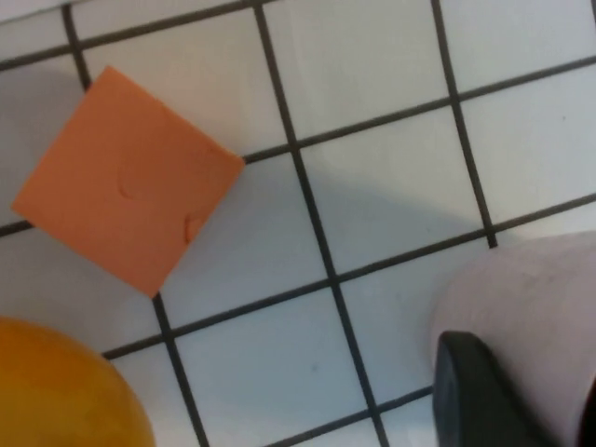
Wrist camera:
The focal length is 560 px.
Query: How far back from the lens is the checked cloth @ [391, 84]?
Result: Around 20.4cm
Query: What's the depth to point [198, 406]?
Result: Around 19.4cm
Query: From where this photo was taken, how far away is point [195, 112]?
Result: Around 19.3cm
Query: What's the depth to point [283, 68]?
Result: Around 19.9cm
Query: Guess how far point [271, 426] is from the lens.
Result: Around 19.7cm
Query: Estimate how far from the lens point [420, 342] is.
Result: Around 20.5cm
Query: In this picture, how far from the camera is point [406, 242]?
Result: Around 20.5cm
Query: Work out how far point [241, 144] is from the camera's viewpoint.
Result: Around 19.6cm
